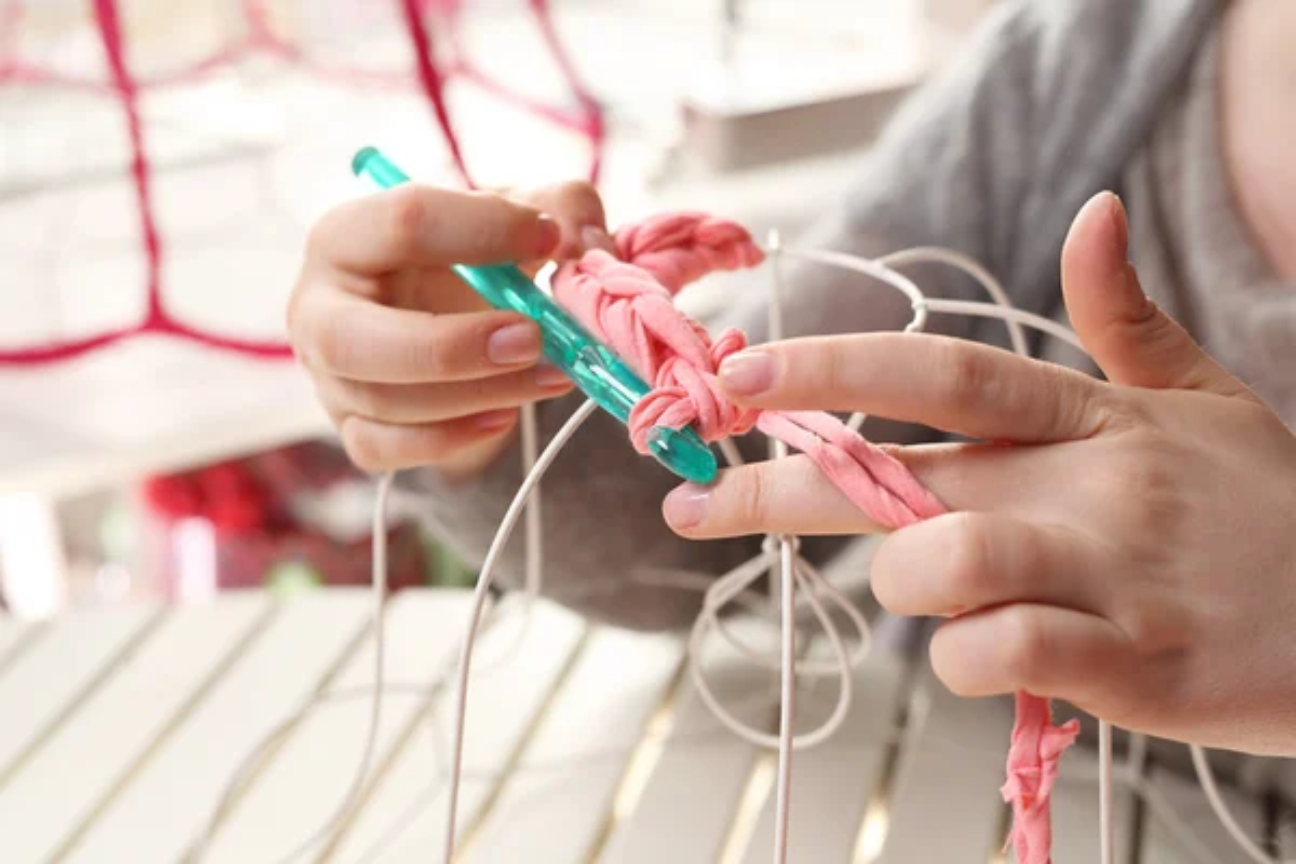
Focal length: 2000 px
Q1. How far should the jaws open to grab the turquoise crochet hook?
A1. 0.009 metres

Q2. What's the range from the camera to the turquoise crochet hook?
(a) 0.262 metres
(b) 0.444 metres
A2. b

